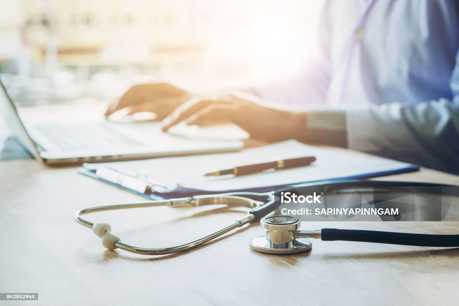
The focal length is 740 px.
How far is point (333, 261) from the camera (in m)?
0.565
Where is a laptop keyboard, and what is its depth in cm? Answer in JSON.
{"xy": [85, 136], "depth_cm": 99.2}
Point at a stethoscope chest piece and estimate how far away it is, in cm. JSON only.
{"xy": [280, 236], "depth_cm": 58.3}
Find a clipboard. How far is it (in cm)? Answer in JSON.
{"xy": [197, 165], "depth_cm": 84.1}
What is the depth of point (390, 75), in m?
1.193
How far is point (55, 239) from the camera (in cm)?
60.1
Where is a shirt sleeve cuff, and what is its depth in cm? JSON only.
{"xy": [326, 127], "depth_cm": 99.8}
